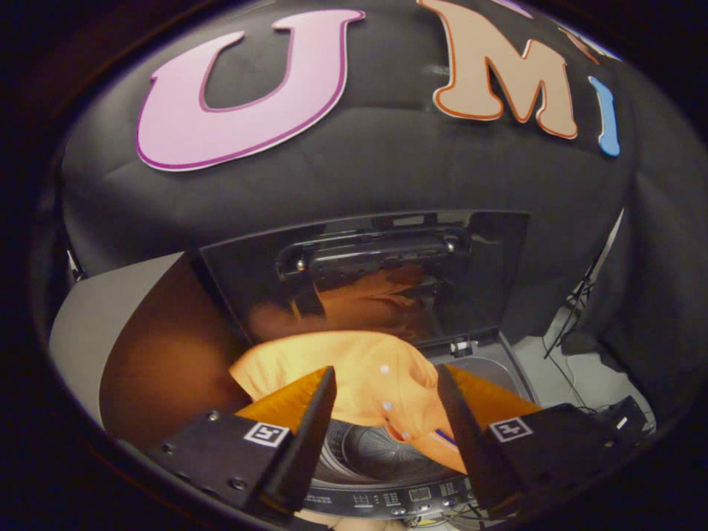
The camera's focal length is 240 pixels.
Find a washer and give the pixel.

(495, 365)

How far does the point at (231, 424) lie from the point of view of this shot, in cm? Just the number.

6

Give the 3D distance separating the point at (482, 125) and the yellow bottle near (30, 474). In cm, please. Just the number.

not visible

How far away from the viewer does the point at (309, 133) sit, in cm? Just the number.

26

